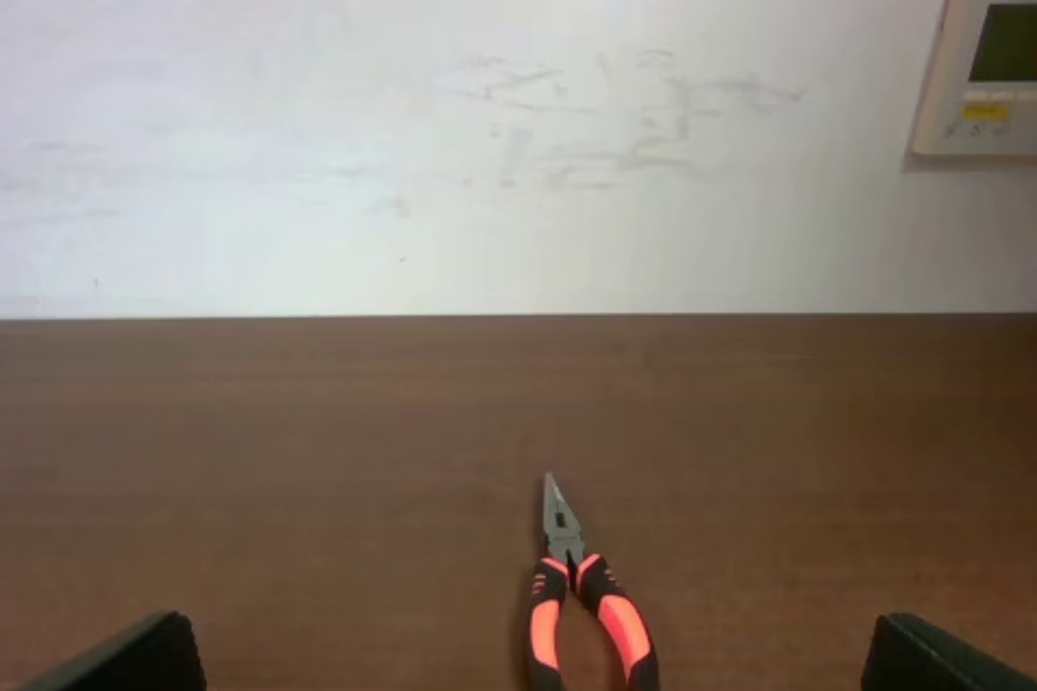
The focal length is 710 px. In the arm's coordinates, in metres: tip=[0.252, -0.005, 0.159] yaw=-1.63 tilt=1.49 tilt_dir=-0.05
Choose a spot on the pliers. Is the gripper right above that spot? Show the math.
Pliers: at (579, 572)
Going straight down, the gripper lands: below the picture
Error right in the picture: about 0.024 m
Error up in the picture: about 0.182 m
Picture right, in the arm's axes = (cos(yaw), sin(yaw)) = (cos(-1.63), sin(-1.63)) = (-0.059, -0.998)
Picture up, in the arm's axes = (-sin(yaw), cos(yaw)) = (0.998, -0.059)
Move = error right * picture right + error up * picture up = 0.024 * (-0.059, -0.998) + 0.182 * (0.998, -0.059) = (0.180, -0.035) m
Goal = tip + move = (0.252, -0.005) + (0.180, -0.035) = (0.432, -0.040) m
Distance to move = sqrt(0.180^2 + (-0.035)^2) = 0.183 m
Lined up (within 0.02 m)? 0.183 >= 0.02, so no
